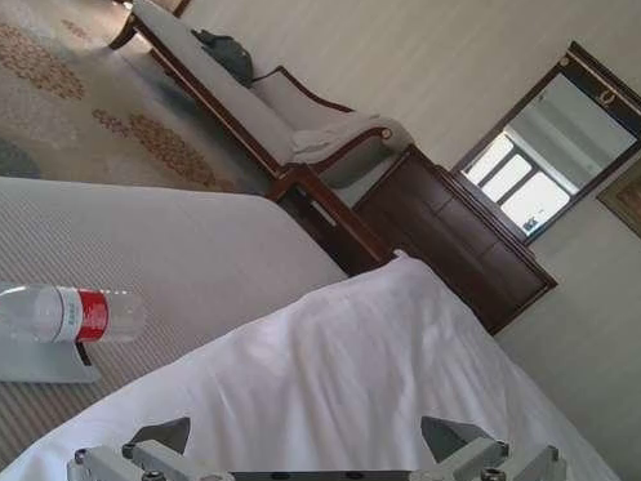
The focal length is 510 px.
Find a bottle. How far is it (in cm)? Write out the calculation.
Location: (43, 314)
Edges: (49, 285), (49, 342)
Apparent span = 342 − 285 = 57 px
Real span ≈ 6.2 cm
Depth = focal length × real span / apparent span = 510 × 6.2 / 57 = 55.5 cm
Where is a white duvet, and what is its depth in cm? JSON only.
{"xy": [324, 384], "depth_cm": 57.0}
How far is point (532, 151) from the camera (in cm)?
315.8
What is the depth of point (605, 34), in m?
2.943
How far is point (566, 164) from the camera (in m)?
3.098
